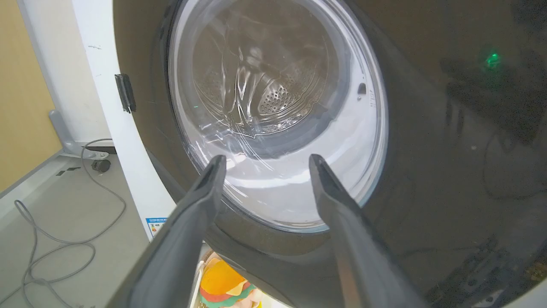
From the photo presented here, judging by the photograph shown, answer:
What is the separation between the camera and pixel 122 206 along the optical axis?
2.421 ft

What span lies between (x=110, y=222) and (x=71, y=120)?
21.43 inches

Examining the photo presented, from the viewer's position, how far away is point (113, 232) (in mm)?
645

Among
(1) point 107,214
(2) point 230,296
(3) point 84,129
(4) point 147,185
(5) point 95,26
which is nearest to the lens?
(5) point 95,26

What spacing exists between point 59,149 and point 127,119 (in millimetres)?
794

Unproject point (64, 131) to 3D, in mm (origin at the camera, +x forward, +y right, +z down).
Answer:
(868, -892, -74)

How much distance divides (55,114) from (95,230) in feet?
1.796

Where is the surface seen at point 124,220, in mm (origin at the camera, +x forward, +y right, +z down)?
(688, -492, 242)

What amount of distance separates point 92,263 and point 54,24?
2.729 feet

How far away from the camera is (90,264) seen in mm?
555

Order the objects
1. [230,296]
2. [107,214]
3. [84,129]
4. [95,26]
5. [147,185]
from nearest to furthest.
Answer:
[95,26], [230,296], [147,185], [107,214], [84,129]

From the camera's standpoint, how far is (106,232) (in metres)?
0.644

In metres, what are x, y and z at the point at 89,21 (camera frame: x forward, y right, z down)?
(0.305, -0.280, -0.197)

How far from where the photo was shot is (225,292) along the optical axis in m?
0.380

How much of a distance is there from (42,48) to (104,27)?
75.5 cm

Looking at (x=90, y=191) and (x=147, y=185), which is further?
(x=90, y=191)

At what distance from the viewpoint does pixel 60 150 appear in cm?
86.2

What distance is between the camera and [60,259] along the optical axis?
0.559 meters

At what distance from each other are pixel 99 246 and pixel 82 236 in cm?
8.2

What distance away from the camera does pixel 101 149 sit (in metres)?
0.939

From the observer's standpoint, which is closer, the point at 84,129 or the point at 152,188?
the point at 152,188

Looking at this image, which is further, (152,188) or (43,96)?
(43,96)

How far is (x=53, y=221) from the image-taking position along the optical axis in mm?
665
